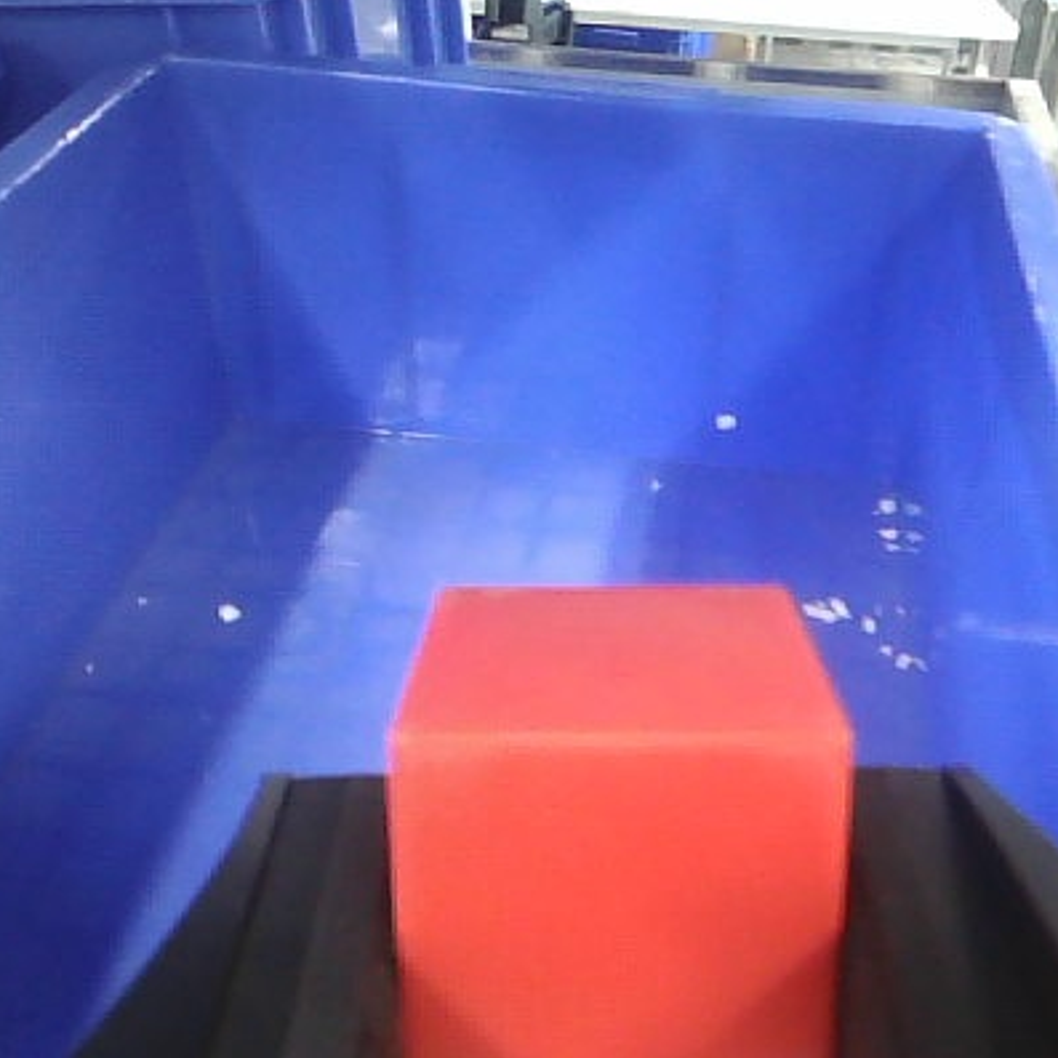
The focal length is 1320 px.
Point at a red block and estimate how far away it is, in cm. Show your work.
Location: (622, 854)
Opposite edges: (390, 858), (848, 858)
Size in the image = 848 - 390 = 458 px
Real size ≈ 3.4 cm
Distance = focal length × real size / size in the image = 1320 × 3.4 / 458 = 9.8 cm
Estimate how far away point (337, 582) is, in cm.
52.8
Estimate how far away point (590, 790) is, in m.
0.097
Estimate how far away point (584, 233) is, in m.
0.546
